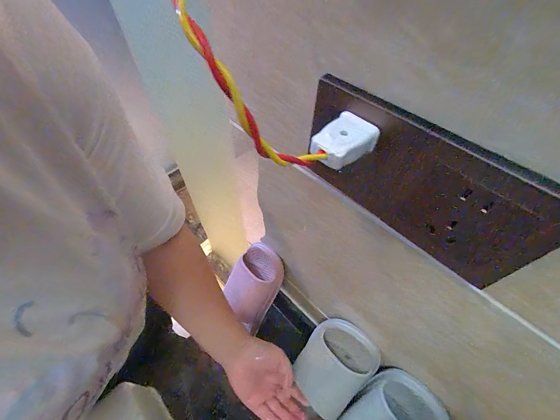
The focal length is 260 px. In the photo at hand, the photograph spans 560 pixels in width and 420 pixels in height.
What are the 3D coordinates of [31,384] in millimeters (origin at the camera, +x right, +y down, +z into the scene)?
(-182, 128, 191)

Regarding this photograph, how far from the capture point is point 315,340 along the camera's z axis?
17.25 inches

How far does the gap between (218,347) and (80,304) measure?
0.786ft

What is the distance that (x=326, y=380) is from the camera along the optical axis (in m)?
0.417

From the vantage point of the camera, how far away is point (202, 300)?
1.349 ft

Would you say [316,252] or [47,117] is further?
[316,252]

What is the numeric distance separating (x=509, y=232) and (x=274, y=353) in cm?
36.8

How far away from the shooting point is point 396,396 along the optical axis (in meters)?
0.368

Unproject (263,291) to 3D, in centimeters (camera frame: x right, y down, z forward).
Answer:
(-3.2, 15.5, 49.6)

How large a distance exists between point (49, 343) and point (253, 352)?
280 millimetres

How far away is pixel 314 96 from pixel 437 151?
0.337 feet

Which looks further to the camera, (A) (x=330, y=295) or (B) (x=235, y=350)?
(A) (x=330, y=295)

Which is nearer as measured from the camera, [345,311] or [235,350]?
[235,350]

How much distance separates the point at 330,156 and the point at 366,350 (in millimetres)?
355

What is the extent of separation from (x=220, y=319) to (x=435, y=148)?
384 millimetres

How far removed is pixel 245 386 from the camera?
0.408 m

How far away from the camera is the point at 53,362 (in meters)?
0.205

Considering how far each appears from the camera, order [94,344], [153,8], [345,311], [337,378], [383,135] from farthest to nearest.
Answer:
[345,311], [337,378], [94,344], [153,8], [383,135]

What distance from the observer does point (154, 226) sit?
1.023 ft

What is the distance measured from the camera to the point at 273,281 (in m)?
0.488

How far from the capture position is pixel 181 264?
39.4 cm

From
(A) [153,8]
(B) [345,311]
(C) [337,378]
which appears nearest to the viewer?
(A) [153,8]

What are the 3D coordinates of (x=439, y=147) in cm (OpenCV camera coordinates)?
(9.5, -3.7, 15.5)
